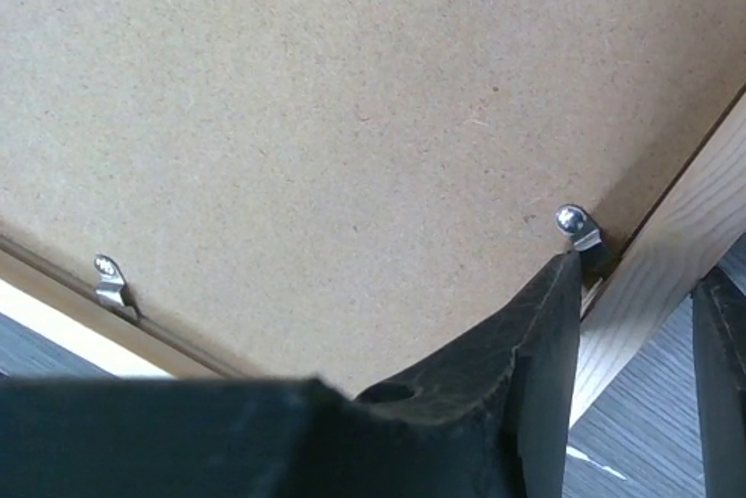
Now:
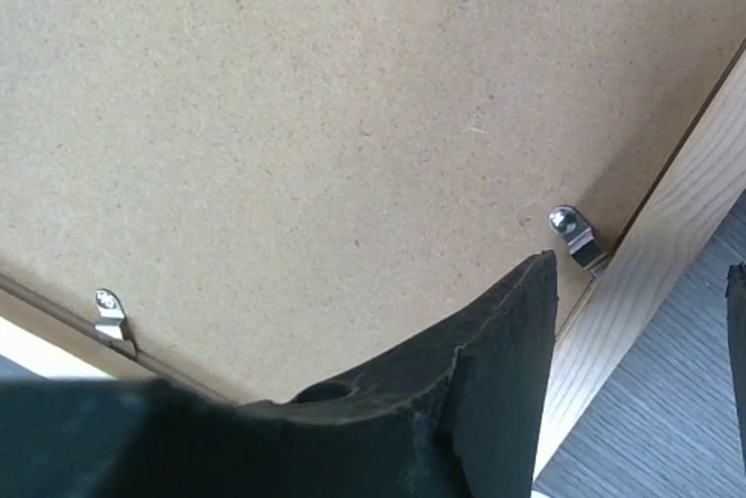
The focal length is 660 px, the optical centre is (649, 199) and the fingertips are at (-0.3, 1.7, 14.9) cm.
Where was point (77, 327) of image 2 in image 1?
[78, 290]
